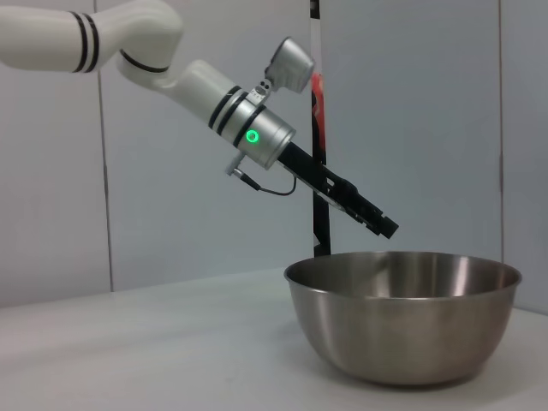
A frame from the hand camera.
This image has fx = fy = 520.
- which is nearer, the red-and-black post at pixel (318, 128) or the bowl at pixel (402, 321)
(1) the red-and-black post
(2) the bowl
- 2
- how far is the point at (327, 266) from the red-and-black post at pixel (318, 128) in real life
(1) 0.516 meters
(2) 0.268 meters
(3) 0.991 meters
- 1
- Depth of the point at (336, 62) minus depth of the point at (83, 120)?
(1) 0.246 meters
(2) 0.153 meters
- 2
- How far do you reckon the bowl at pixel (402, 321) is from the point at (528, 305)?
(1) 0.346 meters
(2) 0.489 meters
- 1
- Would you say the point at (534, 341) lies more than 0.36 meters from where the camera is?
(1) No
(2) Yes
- 2
